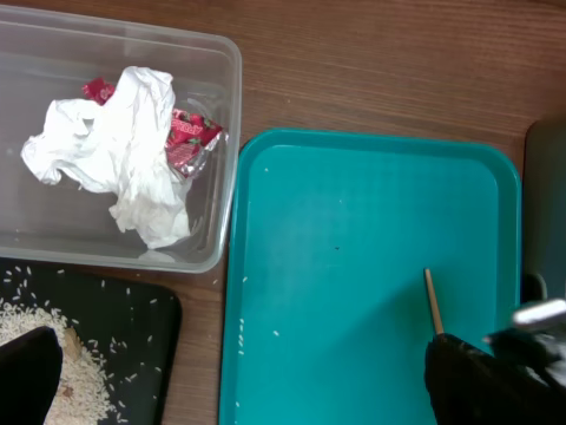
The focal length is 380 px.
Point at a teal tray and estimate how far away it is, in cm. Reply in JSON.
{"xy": [363, 208], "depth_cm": 40.2}
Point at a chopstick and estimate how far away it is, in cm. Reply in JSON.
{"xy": [428, 278], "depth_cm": 40.0}
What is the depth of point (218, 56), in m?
0.31
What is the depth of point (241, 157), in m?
0.39
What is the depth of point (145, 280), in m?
0.38
